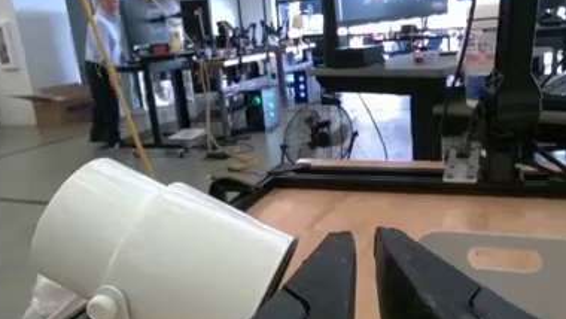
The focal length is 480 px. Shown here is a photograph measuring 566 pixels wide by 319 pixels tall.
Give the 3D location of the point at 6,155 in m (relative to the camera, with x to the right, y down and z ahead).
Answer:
(-2.967, -0.041, 5.375)

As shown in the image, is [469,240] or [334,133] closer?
[469,240]

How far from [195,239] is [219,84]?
4546 millimetres

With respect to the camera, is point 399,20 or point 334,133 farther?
point 334,133

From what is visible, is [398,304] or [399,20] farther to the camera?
[399,20]

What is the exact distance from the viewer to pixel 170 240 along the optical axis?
301mm

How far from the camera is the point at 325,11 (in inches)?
50.52

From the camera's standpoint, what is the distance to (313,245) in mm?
605

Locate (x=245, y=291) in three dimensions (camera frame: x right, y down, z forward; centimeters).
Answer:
(-2.2, 7.9, 29.1)

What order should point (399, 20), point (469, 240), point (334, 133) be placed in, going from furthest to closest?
point (334, 133) > point (399, 20) > point (469, 240)

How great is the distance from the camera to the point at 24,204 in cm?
378.8

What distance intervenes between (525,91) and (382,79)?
59.2 centimetres

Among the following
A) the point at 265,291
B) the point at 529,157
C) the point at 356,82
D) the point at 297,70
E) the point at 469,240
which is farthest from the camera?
the point at 297,70

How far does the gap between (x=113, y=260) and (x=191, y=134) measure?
15.338 feet

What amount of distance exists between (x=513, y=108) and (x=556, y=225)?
0.575 ft

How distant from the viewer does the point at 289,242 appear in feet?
1.066

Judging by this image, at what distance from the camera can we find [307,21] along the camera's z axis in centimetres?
508.3

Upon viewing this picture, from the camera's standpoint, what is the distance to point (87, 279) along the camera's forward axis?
0.308 m

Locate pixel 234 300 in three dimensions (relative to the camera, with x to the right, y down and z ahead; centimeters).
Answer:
(-2.8, 8.4, 28.9)

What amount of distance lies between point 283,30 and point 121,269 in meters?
5.039

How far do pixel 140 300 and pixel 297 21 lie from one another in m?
5.059

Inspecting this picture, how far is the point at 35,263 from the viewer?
325mm

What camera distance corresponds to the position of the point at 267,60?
195.07 inches
